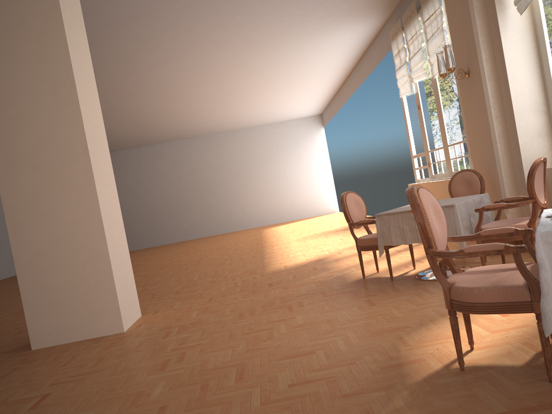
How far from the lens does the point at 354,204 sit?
16.7 feet

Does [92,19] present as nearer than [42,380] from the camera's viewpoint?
No

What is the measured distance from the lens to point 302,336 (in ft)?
11.1

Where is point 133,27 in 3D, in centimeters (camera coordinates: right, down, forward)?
(-221, -287, 740)

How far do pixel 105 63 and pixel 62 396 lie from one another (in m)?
7.12

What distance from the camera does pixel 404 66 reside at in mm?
8414

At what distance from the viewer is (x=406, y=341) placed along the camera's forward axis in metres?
2.89

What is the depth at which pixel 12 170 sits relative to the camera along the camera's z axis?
4.51 meters

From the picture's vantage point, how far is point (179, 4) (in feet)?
22.6

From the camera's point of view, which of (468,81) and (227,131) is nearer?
(468,81)

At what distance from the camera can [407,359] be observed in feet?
8.55

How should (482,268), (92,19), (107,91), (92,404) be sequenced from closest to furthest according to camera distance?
1. (482,268)
2. (92,404)
3. (92,19)
4. (107,91)

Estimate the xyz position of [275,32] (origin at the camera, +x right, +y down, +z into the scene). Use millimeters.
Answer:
(-15, -3316, 8769)

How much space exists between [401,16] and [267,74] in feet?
13.0

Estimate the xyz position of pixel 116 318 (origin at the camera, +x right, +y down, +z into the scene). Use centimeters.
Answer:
(-153, 102, 458)

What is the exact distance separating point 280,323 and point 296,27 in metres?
6.50

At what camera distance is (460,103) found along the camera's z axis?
21.6ft

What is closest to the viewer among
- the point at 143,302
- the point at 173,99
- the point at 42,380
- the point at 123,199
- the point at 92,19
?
the point at 42,380

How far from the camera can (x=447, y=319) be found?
3162 mm

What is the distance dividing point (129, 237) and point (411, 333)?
17428 mm

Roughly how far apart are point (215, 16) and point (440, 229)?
629 cm

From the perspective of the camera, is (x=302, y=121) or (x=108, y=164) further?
(x=302, y=121)

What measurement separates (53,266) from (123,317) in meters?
0.82
